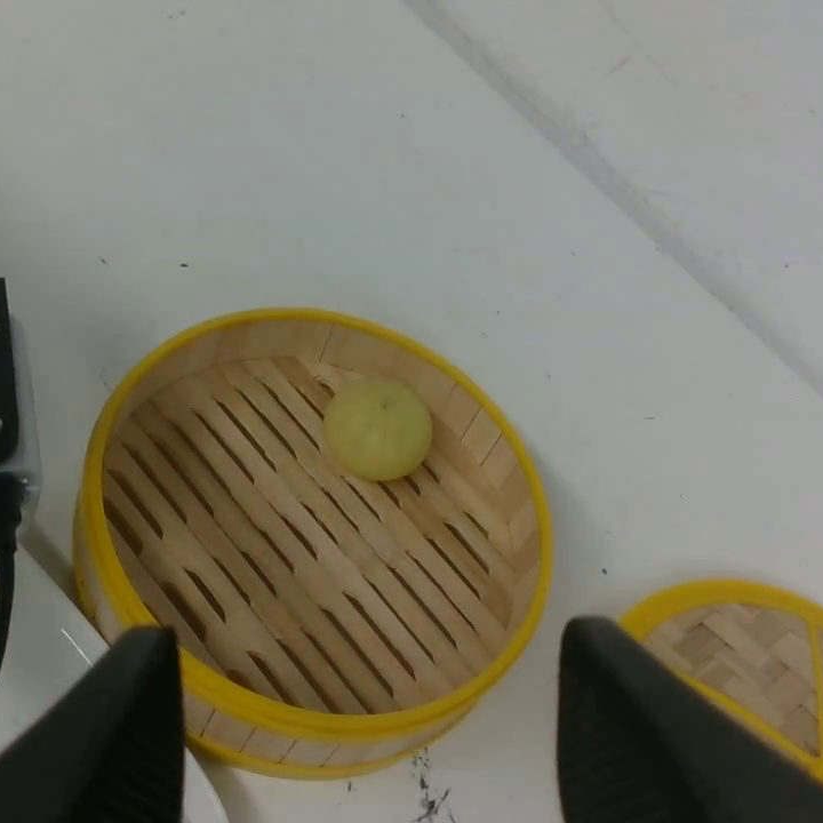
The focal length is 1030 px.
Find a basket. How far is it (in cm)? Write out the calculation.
Location: (348, 592)
Opposite edges: (156, 351), (463, 714)
Span in the image = sqrt((463 - 156)^2 + (714 - 351)^2) = 475 px
Actual span ≈ 22.5 cm
Distance = focal length * actual span / span in the image = 1030 * 22.5 / 475 = 48.8 cm
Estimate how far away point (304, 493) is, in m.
0.524
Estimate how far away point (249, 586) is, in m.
0.486
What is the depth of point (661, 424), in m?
0.653
